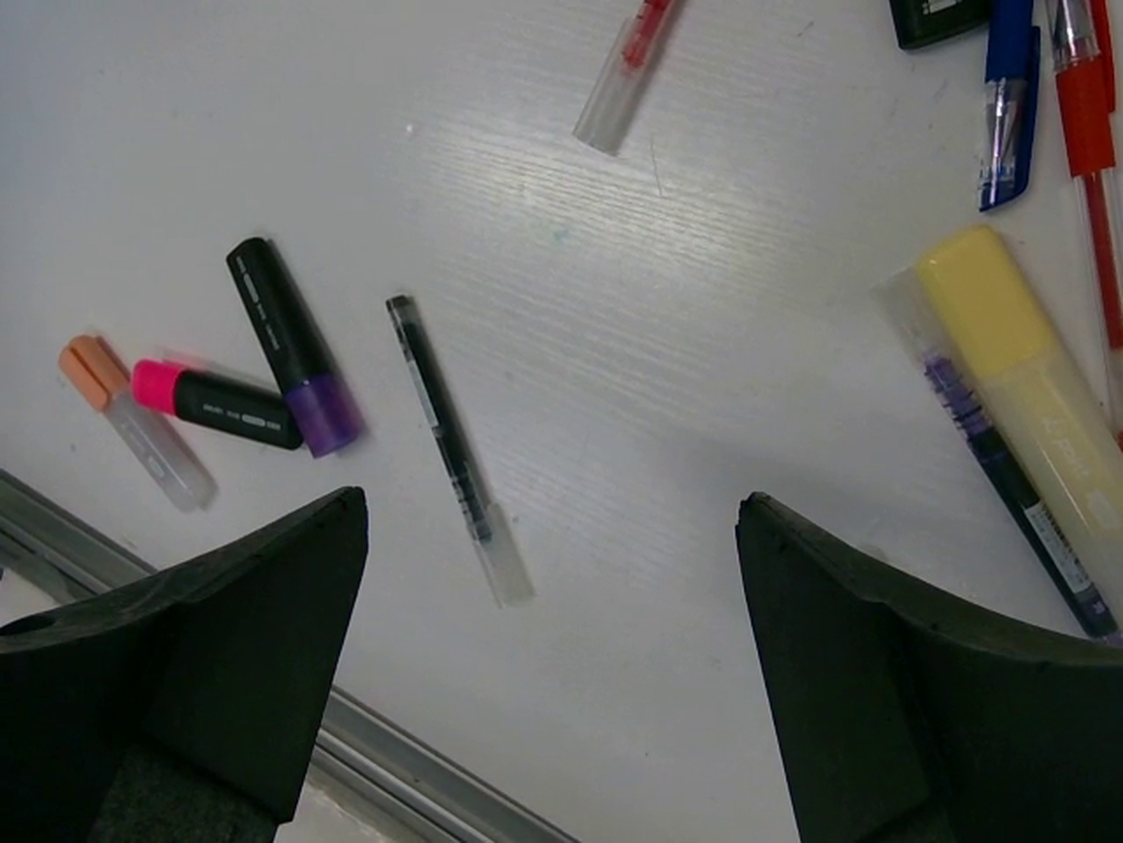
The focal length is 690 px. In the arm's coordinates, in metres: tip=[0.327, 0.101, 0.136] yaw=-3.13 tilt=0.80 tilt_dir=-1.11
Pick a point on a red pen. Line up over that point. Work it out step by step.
Red pen: pixel (1078, 43)
Where the gripper would land: (692, 420)
Error right in the picture ≈ 0.106 m
Error up in the picture ≈ 0.115 m
Picture right, in the arm's axes = (cos(yaw), sin(yaw)) = (cos(-3.13), sin(-3.13)) = (-1.000, -0.012)
Picture up, in the arm's axes = (-sin(yaw), cos(yaw)) = (0.012, -1.000)
Move = error right * picture right + error up * picture up = 0.106 * (-1.000, -0.012) + 0.115 * (0.012, -1.000) = (-0.105, -0.116) m
New position = tip + move = (0.327, 0.101) + (-0.105, -0.116) = (0.222, -0.015) m
Distance to move = sqrt((-0.105)^2 + (-0.116)^2) = 0.156 m
Already lined up (within 0.02 m)? 0.156 >= 0.02, so no
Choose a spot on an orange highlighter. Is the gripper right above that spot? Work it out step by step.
Orange highlighter: pixel (88, 360)
Where the gripper would land: (692, 420)
Error right in the picture ≈ -0.334 m
Error up in the picture ≈ 0.010 m
Picture right, in the arm's axes = (cos(yaw), sin(yaw)) = (cos(-3.13), sin(-3.13)) = (-1.000, -0.012)
Picture up, in the arm's axes = (-sin(yaw), cos(yaw)) = (0.012, -1.000)
Move = error right * picture right + error up * picture up = -0.334 * (-1.000, -0.012) + 0.010 * (0.012, -1.000) = (0.334, -0.006) m
New position = tip + move = (0.327, 0.101) + (0.334, -0.006) = (0.661, 0.095) m
Distance to move = sqrt(0.334^2 + (-0.006)^2) = 0.334 m
Lined up (within 0.02 m)? 0.334 >= 0.02, so no
